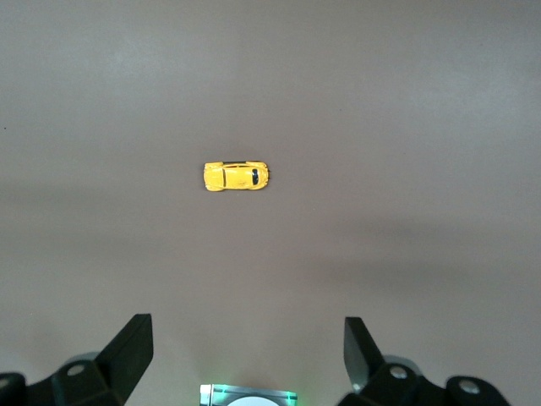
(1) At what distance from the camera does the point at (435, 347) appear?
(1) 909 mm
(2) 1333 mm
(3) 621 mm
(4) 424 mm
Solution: 3
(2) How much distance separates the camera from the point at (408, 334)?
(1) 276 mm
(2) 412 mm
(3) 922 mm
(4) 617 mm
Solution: 4
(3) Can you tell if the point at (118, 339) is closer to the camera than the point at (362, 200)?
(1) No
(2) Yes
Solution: 2
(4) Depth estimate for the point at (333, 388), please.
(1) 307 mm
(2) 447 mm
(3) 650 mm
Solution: 3
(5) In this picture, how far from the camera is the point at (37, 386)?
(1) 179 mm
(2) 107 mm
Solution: 2
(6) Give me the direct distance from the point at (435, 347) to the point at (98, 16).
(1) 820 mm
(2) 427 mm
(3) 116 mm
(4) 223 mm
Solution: 1
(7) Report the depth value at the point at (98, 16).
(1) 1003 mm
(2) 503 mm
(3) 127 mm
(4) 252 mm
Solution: 2
